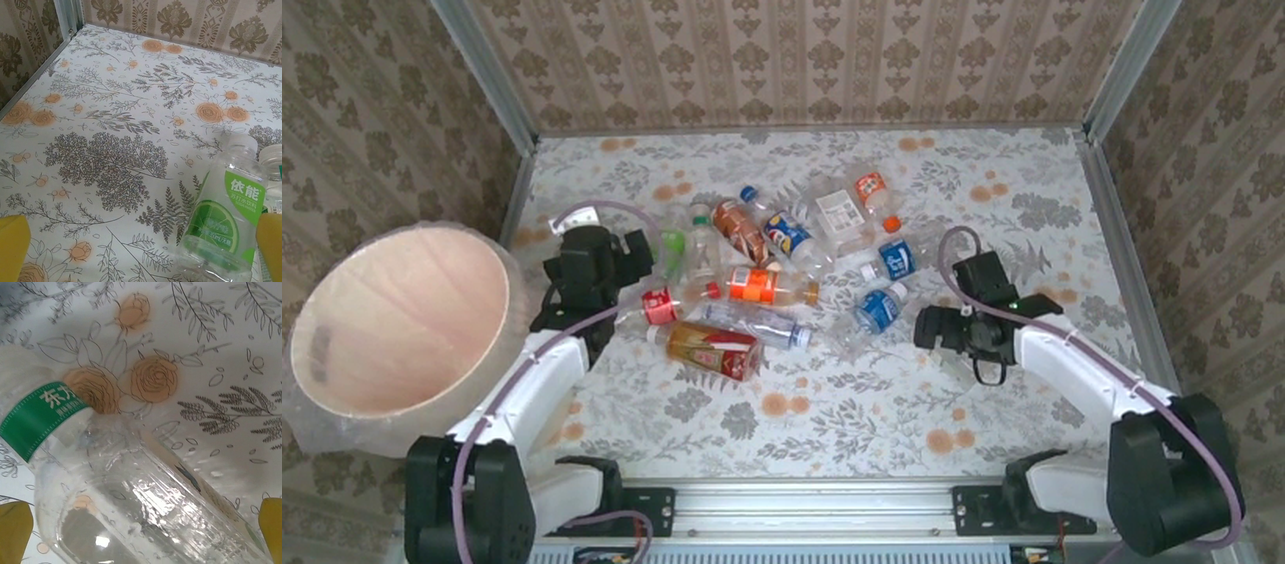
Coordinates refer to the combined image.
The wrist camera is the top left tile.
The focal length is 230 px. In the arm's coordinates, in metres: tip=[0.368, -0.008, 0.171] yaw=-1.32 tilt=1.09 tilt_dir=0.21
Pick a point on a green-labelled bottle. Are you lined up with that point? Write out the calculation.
Green-labelled bottle: at (221, 223)
Where the gripper would land if lowered straight down: (131, 273)
Offset right in the picture ≈ 0.075 m
Offset up in the picture ≈ 0.030 m
Picture right, in the arm's axes = (cos(yaw), sin(yaw)) = (cos(-1.32), sin(-1.32)) = (0.248, -0.969)
Picture up, in the arm's axes = (-sin(yaw), cos(yaw)) = (0.969, 0.248)
Move = offset right × picture right + offset up × picture up = 0.075 × (0.248, -0.969) + 0.030 × (0.969, 0.248) = (0.048, -0.065) m
Target = tip + move = (0.368, -0.008) + (0.048, -0.065) = (0.416, -0.073) m
Length of the move = √(0.048² + (-0.065)²) = 0.081 m
Lined up (within 0.02 m)? 0.081 ≥ 0.02, so no
